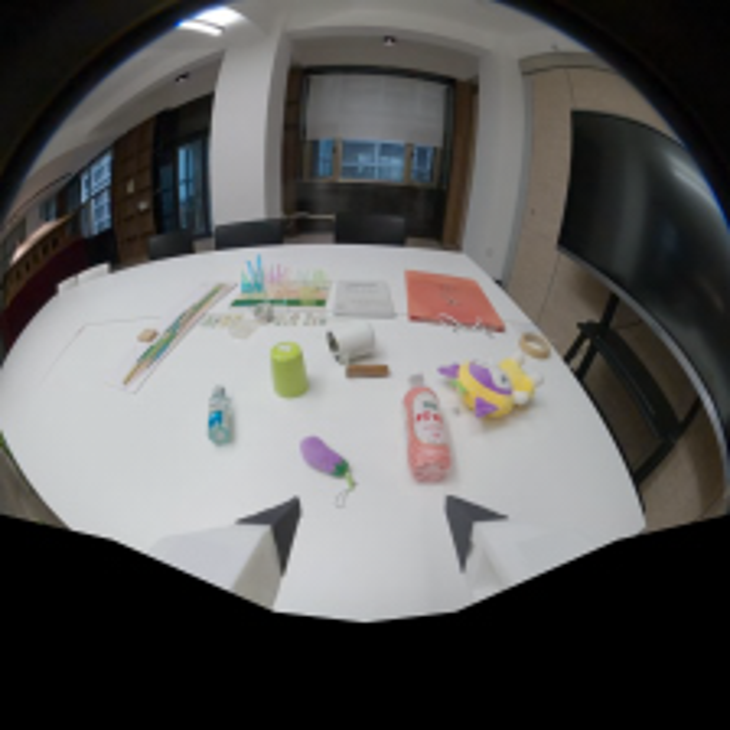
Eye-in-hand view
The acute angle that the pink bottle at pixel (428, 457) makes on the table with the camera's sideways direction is 89°.
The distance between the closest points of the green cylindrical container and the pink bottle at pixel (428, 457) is 18.8 cm.
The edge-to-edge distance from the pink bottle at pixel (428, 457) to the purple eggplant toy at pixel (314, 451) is 8.4 cm.
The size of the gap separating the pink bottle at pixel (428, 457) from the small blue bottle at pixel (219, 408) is 29.0 cm.
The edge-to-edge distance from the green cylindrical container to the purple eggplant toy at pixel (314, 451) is 12.3 cm.
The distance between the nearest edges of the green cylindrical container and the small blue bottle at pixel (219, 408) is 9.2 cm.
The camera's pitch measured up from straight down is 51°.
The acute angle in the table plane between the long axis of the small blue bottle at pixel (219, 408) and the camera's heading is 22°.
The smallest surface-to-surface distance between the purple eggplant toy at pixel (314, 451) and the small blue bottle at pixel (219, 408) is 12.9 cm.
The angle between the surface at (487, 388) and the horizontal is 39°.
